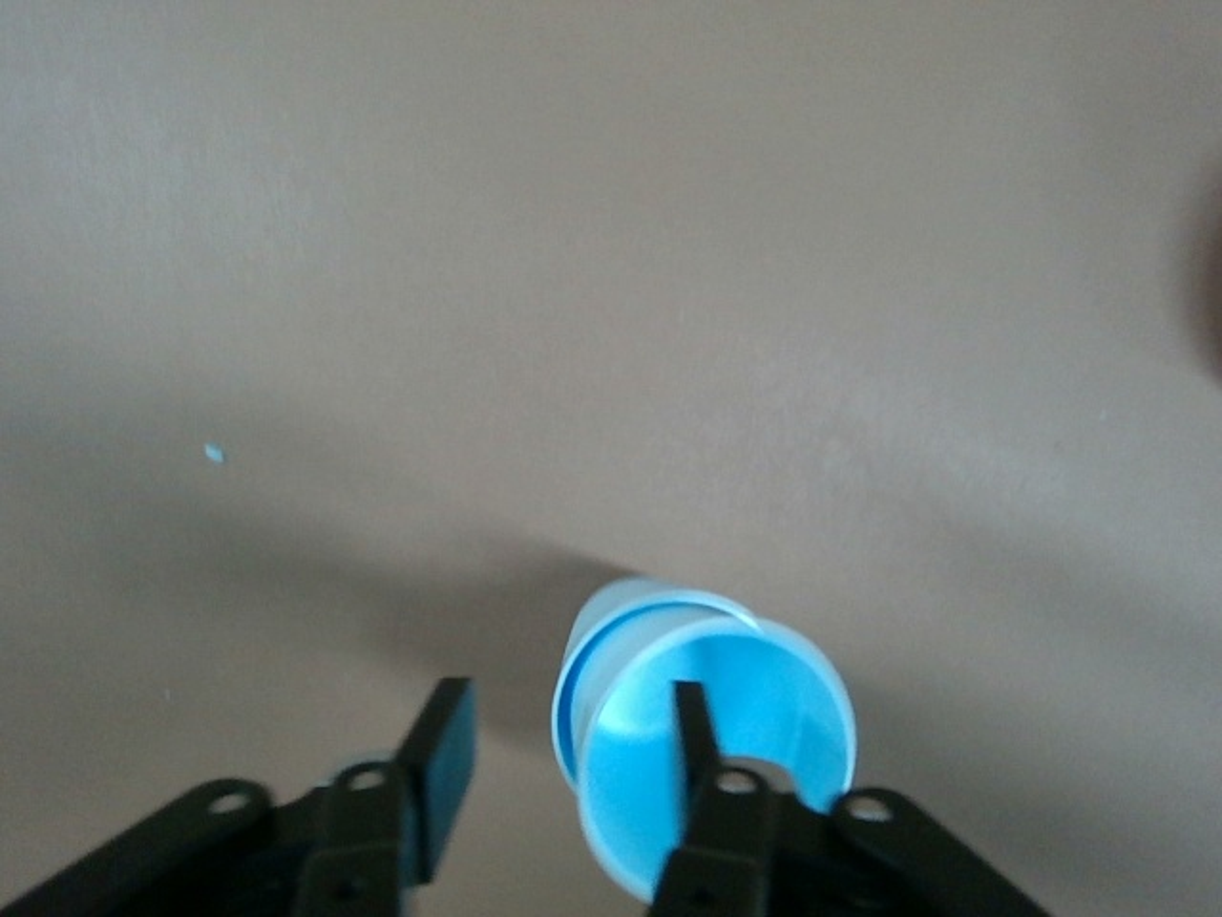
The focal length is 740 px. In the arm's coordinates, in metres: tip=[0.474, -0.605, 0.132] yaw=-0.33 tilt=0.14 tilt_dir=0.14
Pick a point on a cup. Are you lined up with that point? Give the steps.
Cup: pixel (646, 635)
Going straight down, the gripper lands at: (550, 613)
Offset right in the image: about 0.025 m
Offset up in the image: about 0.012 m (measured parallel to the ground, though from here the point appears below the landing spot)
Image right, in the arm's axes = (cos(yaw), sin(yaw)) = (cos(-0.33), sin(-0.33)) = (0.946, -0.324)
Image up, in the arm's axes = (-sin(yaw), cos(yaw)) = (0.324, 0.946)
Move = offset right * image right + offset up * image up = 0.025 * (0.946, -0.324) + 0.012 * (0.324, 0.946) = (0.028, 0.003) m
New position = tip + move = (0.474, -0.605) + (0.028, 0.003) = (0.502, -0.602) m
Distance to move = sqrt(0.028^2 + 0.003^2) = 0.028 m
Lined up (within 0.02 m)? 0.028 >= 0.02, so no
